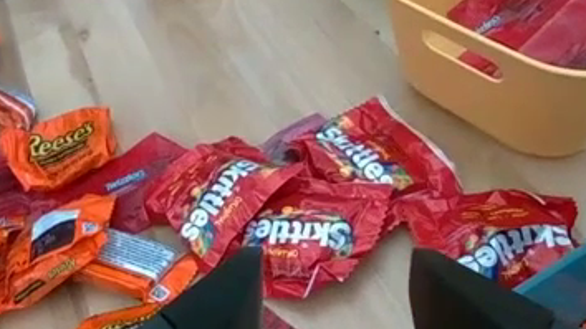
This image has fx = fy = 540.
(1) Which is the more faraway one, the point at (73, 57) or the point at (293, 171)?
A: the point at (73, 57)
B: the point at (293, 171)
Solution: A
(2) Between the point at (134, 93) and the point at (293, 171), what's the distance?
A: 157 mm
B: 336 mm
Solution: A
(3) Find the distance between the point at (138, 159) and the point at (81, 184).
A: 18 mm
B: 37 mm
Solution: B
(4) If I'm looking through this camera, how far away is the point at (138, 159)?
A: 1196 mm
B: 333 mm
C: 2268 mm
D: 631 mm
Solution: B
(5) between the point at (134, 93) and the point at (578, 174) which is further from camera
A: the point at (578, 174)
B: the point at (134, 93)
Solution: B
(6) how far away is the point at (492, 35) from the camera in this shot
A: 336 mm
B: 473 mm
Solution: A
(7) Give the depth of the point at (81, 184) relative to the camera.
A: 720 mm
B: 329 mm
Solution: B
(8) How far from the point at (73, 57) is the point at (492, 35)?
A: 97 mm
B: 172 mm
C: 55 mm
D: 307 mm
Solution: D
